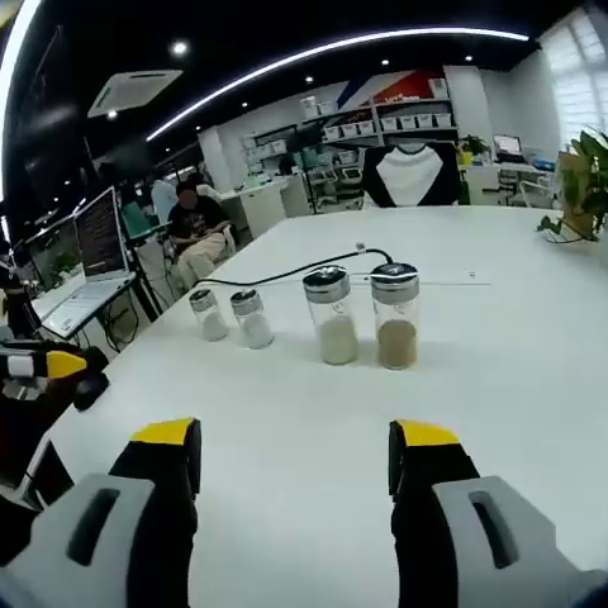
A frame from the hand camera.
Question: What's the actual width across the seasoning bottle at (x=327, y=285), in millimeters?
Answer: About 46 millimeters across.

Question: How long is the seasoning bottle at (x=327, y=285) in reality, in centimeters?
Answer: Around 12.9 centimeters long.

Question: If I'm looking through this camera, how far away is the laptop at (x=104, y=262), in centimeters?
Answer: 63.2 centimeters, roughly.

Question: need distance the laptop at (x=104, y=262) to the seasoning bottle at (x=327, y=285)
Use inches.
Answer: 27.1 inches or so.

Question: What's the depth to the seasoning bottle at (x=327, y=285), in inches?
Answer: It's about 11.6 inches away.

